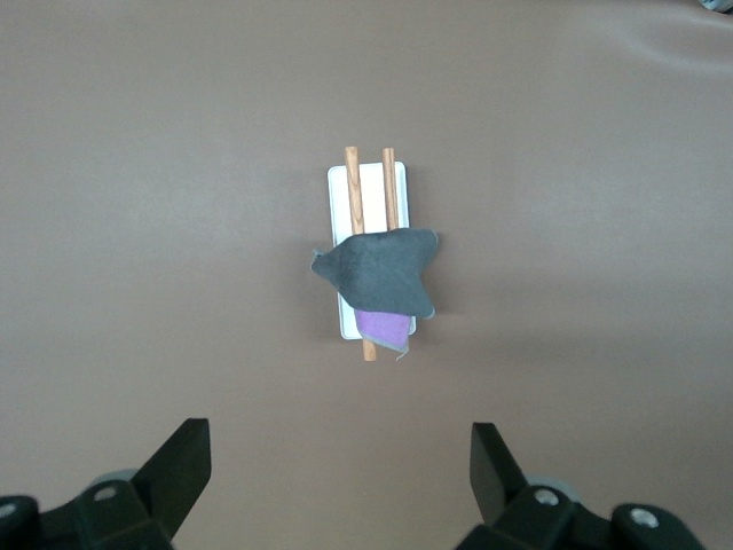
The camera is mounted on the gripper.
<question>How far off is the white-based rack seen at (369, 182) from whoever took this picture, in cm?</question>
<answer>~61.0 cm</answer>
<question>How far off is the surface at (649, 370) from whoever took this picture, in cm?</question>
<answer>~64.1 cm</answer>
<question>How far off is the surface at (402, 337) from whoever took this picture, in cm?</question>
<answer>~52.4 cm</answer>
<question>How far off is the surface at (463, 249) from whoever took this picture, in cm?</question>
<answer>~62.5 cm</answer>
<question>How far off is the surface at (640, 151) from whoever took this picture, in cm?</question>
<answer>~61.4 cm</answer>
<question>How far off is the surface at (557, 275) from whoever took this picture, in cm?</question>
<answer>~62.9 cm</answer>
